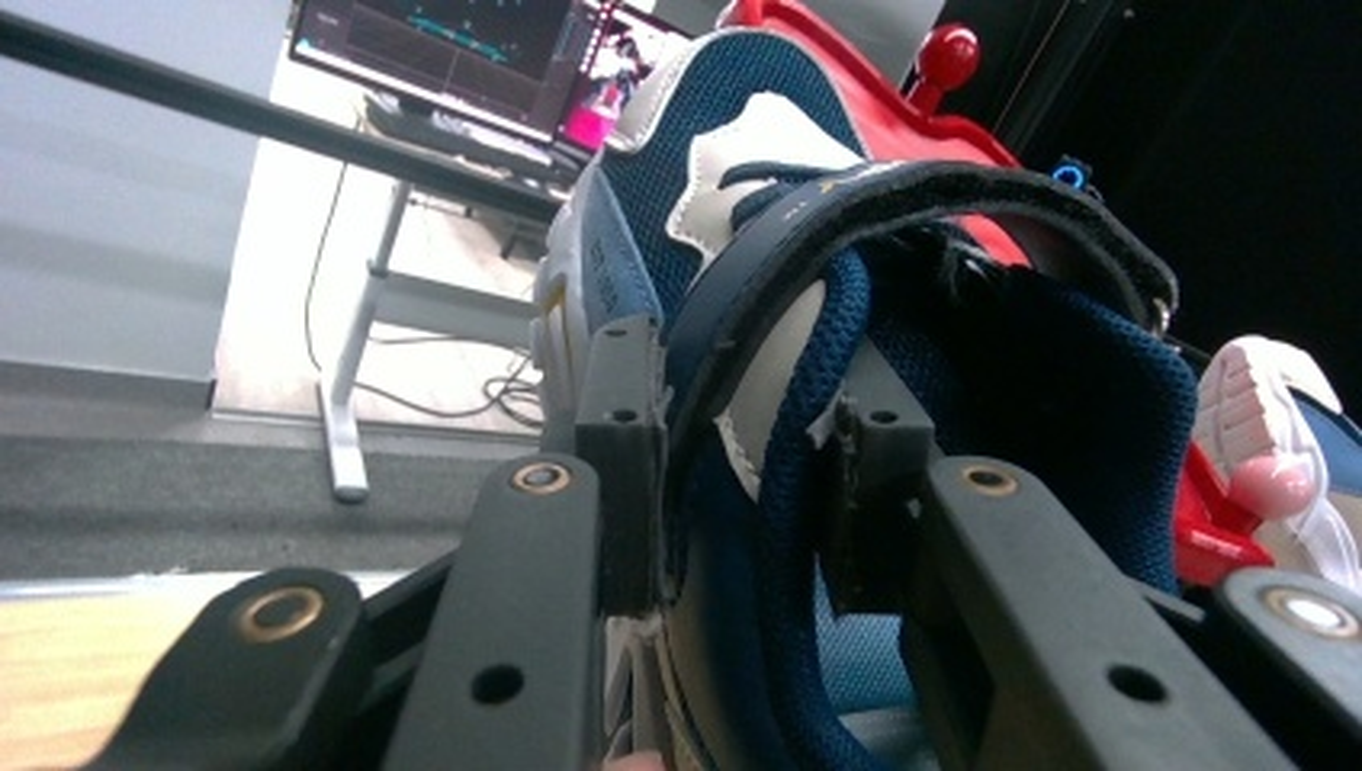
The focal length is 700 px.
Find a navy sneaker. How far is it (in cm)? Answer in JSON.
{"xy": [788, 248], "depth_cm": 8.9}
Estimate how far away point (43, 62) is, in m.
0.73
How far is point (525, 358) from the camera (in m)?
2.48
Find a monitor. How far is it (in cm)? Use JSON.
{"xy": [473, 59], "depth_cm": 150.7}
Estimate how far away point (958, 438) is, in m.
0.13
